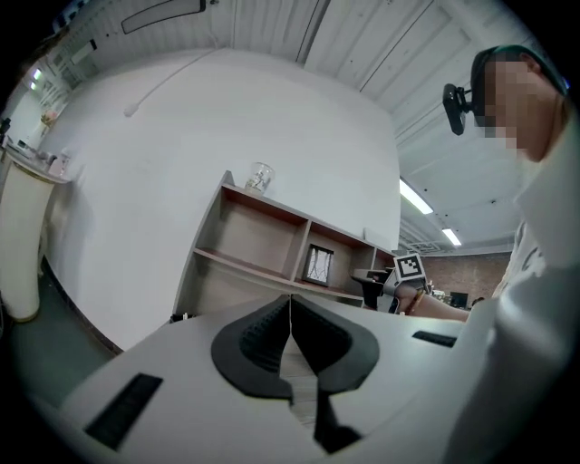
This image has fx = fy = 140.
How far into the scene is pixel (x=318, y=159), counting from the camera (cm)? 64.6cm
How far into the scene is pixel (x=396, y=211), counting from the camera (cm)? 75.6cm
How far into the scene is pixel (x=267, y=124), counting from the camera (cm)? 60.5cm
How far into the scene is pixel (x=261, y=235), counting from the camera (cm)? 52.8cm
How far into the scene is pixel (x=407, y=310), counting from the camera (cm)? 23.9cm
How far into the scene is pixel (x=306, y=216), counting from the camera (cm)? 44.8cm
